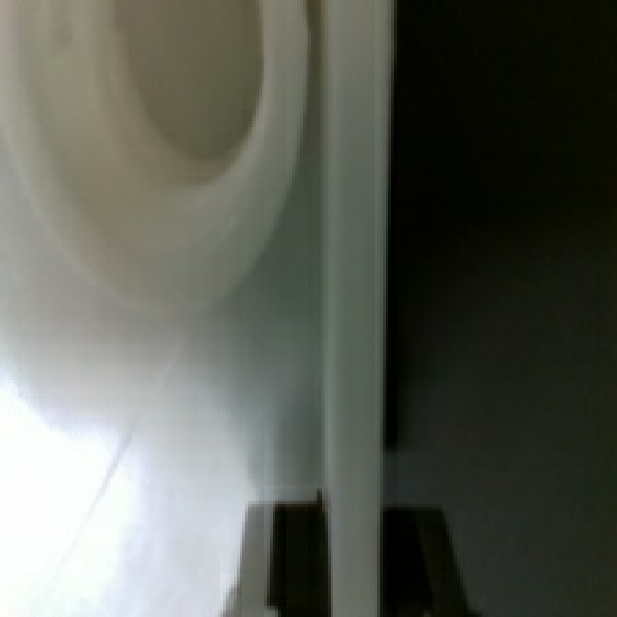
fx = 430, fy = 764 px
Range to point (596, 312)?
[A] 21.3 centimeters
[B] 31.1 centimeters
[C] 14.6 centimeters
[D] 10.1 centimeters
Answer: D
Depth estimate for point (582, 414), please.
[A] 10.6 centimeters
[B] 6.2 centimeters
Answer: A
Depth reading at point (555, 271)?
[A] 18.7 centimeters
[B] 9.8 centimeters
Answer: B
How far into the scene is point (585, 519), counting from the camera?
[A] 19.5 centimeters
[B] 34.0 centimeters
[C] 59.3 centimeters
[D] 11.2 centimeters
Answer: D
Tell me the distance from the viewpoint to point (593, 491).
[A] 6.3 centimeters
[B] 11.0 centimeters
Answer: B
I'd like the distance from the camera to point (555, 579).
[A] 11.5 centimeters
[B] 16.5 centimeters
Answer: A
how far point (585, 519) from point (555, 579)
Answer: 1.2 centimeters
